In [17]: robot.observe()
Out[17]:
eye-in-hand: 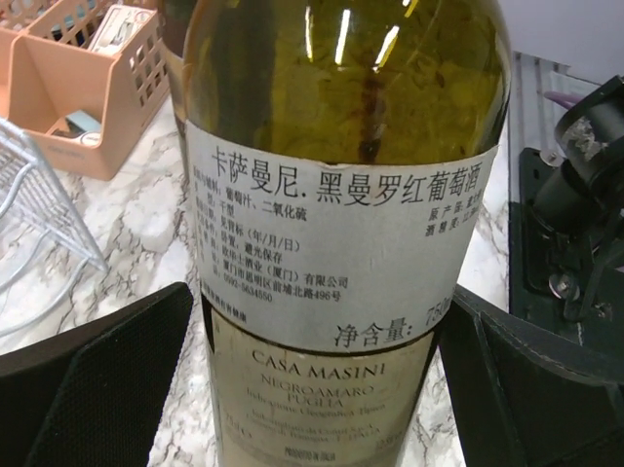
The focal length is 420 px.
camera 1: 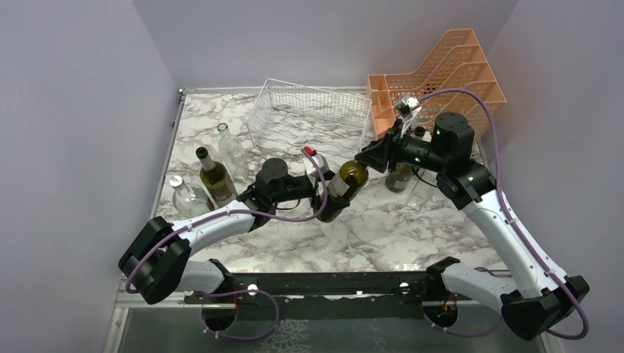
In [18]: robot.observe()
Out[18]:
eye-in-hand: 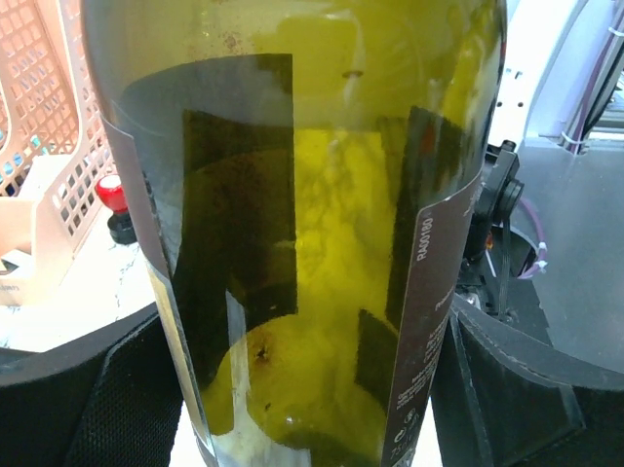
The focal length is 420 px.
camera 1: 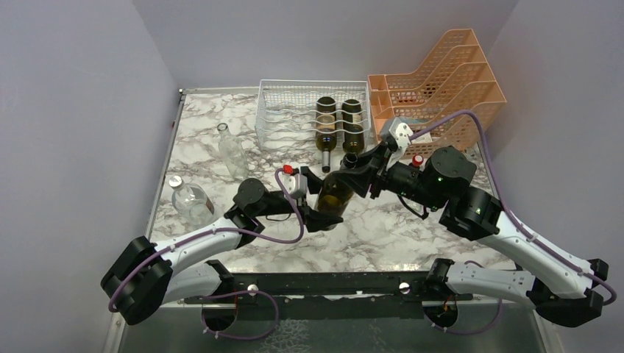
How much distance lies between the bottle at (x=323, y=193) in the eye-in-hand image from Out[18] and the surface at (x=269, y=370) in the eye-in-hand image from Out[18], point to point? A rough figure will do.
0.04 m
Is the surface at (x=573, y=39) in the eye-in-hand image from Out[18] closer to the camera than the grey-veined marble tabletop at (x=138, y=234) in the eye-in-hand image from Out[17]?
No
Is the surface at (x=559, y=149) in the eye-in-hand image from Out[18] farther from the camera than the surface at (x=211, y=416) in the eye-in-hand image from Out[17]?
Yes
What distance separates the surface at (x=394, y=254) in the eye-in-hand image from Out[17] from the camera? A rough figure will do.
0.08 m
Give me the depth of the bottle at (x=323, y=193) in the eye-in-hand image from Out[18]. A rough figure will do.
0.06 m
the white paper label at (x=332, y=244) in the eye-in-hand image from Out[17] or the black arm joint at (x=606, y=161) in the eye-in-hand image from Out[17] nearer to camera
The white paper label
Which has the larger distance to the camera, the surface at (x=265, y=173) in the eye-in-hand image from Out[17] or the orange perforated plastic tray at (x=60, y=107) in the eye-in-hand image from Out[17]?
The orange perforated plastic tray at (x=60, y=107) in the eye-in-hand image from Out[17]
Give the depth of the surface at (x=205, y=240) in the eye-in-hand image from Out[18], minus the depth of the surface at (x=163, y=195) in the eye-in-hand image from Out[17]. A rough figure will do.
-0.32 m
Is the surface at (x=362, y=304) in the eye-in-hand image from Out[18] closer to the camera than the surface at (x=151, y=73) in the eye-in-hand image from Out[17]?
Yes
